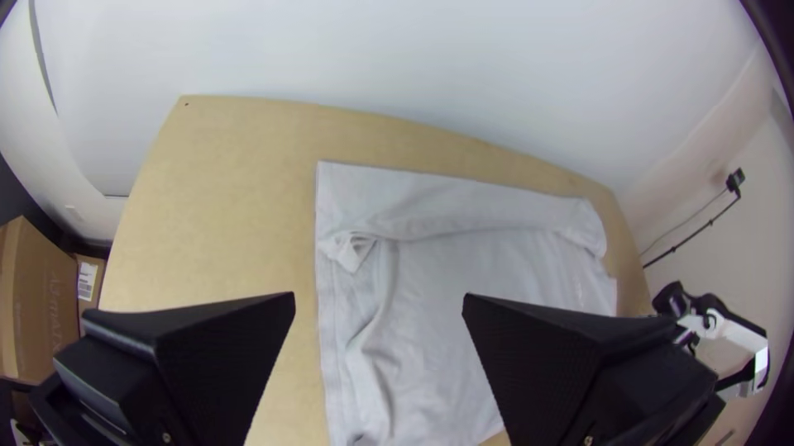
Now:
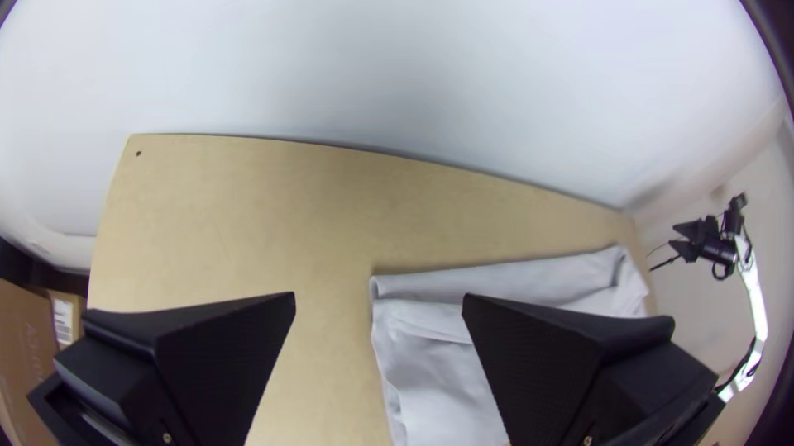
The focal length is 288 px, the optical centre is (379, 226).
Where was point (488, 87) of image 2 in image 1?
[405, 57]
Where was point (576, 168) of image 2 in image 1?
[521, 128]
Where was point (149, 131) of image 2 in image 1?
[194, 95]
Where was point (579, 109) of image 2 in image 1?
[492, 67]
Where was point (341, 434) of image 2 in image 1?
[278, 258]
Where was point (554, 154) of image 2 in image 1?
[489, 112]
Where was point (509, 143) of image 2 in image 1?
[440, 101]
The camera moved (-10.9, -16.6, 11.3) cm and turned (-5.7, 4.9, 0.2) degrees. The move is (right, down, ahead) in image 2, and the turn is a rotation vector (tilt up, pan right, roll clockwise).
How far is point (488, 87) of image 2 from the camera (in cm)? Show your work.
Same point in image 1: (405, 57)
Lens distortion: too large to triangulate
Depth by eye ≈ 26.7 cm
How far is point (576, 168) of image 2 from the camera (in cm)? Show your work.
Same point in image 1: (521, 128)
Lens distortion: too large to triangulate
Depth by eye ≈ 44.8 cm
